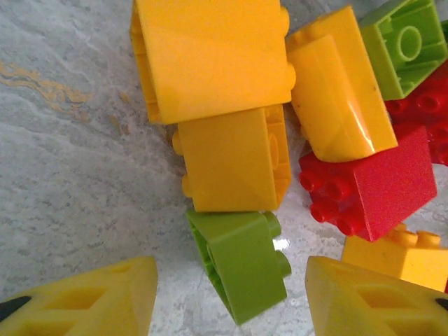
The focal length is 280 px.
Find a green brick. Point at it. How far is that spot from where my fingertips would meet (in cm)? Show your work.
Where the fingertips would meet: pixel (231, 271), depth ~ 9.3 cm
Green brick: pixel (241, 262), depth ~ 8.2 cm
Forward = object depth - fingertip depth = 8.2 - 9.3 = -1.1 cm
Right of the fingertips ~ 0.3 cm
Down from the fingertips ~ -0.7 cm
Total distance = sqrt(forward**2 + right**2 + down**2) = sqrt((-1.1)**2 + 0.3**2 + (-0.7)**2) = 1.3 cm
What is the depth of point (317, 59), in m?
0.085
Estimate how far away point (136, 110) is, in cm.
9.5
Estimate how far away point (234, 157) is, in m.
0.083
